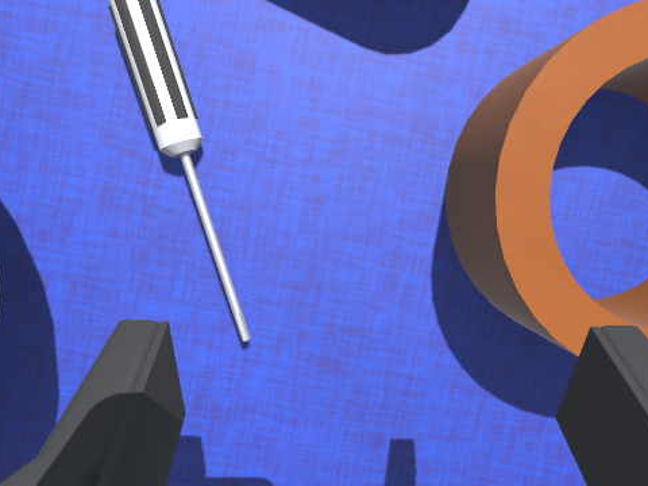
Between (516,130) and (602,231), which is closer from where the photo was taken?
(516,130)

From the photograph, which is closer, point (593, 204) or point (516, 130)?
point (516, 130)

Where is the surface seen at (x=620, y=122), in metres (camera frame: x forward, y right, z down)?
(0.187, 0.106, -0.043)

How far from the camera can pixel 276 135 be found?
18.2cm

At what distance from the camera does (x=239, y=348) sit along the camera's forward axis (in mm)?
188

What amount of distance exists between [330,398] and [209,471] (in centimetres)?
5.2

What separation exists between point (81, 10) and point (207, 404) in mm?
144

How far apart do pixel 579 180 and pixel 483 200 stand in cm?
6.3

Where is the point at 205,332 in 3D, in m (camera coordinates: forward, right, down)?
(0.187, -0.042, 0.032)

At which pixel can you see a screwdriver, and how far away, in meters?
[168,107], 0.165 meters

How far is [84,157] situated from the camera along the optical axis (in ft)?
0.591

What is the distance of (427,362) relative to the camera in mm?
191

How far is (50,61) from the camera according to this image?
0.177m

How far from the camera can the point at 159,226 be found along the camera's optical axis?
18.3 centimetres

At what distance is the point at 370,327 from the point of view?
0.621 ft

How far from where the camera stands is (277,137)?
7.18 inches

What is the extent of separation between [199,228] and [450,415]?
11.4 centimetres
